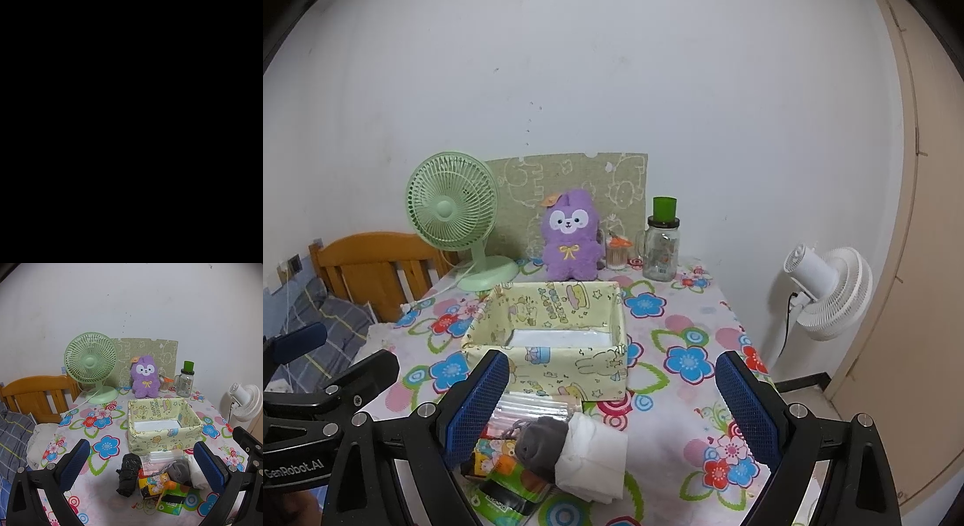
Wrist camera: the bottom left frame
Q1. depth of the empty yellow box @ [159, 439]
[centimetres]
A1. Looks like 28.2 cm.

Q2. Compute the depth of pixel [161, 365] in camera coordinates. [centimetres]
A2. It's about 68.9 cm away.

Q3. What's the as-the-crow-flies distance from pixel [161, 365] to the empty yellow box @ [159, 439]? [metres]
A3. 0.502 m

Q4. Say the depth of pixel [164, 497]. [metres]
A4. Its depth is about 0.174 m.

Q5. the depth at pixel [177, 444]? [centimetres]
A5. Approximately 30.3 cm.

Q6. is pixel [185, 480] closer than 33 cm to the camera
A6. yes

